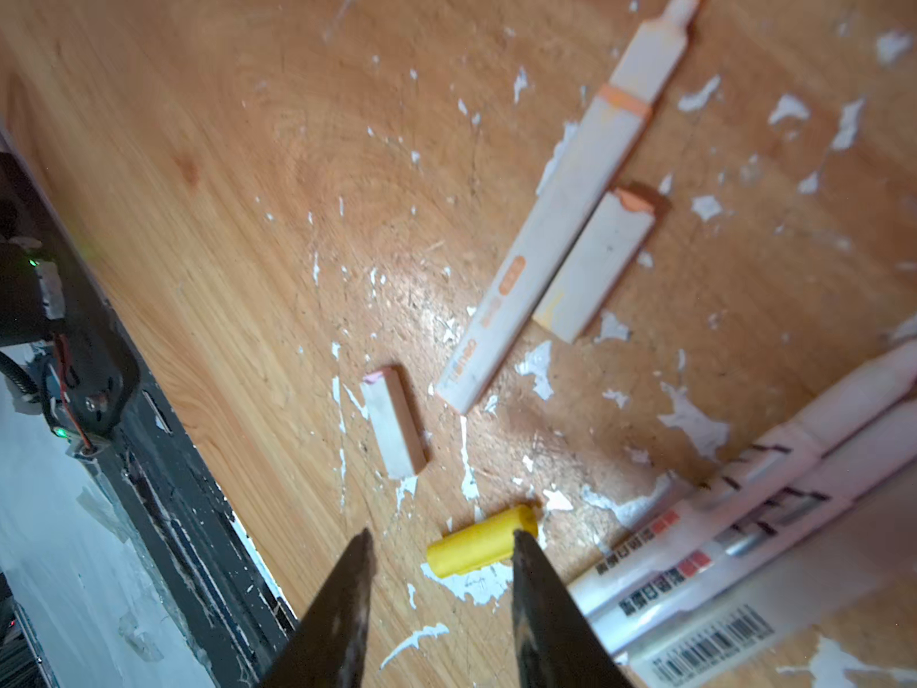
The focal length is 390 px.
Q1. Lateral shift needed to align the end effector with the yellow cap seen at [479, 544], in mm?
A1. right 14 mm

Q2. The grey cap seen at [395, 425] is on the left or the right of the end effector?
[1] left [2] right
A2. [1]

Q3. How far sideways, vertically and forward or back is the pale cap seen at [595, 267] from the tool tip?
[1] left 41 mm; up 57 mm; forward 35 mm [2] left 41 mm; down 57 mm; forward 35 mm [3] right 41 mm; up 57 mm; forward 35 mm [4] right 41 mm; down 57 mm; forward 35 mm
A3. [3]

Q4. From the hand camera, give the orange-banded pen seen at [553, 202]'s vertical offset from the gripper centerline.
[1] down 71 mm [2] up 71 mm
A4. [2]

Q5. So how far away from us is the yellow cap seen at [479, 544] in this picture?
[1] 134 mm [2] 362 mm [3] 220 mm
A5. [1]

Q6. Moving forward 20 mm along where it's aimed, does the hand stay short of the orange-banded pen seen at [553, 202]?
[1] Yes [2] No
A6. [1]

Q7. Is it a move to the right to line the TCP up with the orange-banded pen seen at [553, 202]?
[1] Yes [2] No
A7. [1]

